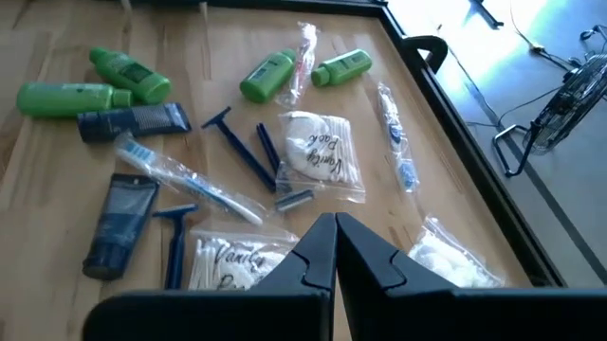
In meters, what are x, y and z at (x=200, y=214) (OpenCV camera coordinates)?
(-0.105, 0.043, 0.292)

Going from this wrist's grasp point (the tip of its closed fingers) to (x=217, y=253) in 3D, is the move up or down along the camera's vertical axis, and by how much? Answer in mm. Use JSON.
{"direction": "down", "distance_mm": 53}

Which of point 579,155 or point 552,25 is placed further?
point 552,25

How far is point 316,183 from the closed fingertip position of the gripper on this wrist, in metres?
0.22

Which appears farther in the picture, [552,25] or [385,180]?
[552,25]

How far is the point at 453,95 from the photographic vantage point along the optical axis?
1.95 meters

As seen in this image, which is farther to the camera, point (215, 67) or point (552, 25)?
point (552, 25)

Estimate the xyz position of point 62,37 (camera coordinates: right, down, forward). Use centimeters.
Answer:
(-31.4, -16.7, 38.3)

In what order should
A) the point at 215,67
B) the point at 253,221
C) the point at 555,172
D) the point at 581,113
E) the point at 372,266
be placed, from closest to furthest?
the point at 372,266 → the point at 253,221 → the point at 215,67 → the point at 581,113 → the point at 555,172

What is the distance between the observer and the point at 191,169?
318 millimetres

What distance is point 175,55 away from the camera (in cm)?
40.7

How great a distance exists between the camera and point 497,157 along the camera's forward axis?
66.31 inches

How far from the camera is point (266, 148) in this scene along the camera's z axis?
347 millimetres

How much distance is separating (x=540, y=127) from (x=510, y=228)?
1.42 m

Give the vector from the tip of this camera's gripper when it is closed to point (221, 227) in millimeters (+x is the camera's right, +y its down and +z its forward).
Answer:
(-93, 36, 177)

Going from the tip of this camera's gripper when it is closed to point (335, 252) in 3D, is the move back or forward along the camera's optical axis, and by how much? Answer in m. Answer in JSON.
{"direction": "back", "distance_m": 0.031}

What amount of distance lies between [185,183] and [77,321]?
13.5 centimetres

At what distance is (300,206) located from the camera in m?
0.32

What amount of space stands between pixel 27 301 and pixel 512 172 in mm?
1904

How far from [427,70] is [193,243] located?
1.370 ft

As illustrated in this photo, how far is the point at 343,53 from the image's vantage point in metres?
0.48

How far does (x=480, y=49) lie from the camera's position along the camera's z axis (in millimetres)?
2336

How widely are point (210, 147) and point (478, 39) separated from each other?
2740 millimetres

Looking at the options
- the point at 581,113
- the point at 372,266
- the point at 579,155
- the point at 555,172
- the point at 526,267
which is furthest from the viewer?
the point at 579,155

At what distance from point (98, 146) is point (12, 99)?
10.9 cm

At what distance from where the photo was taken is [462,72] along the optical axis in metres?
2.11

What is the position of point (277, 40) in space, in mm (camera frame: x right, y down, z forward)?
(-50, -199, 470)
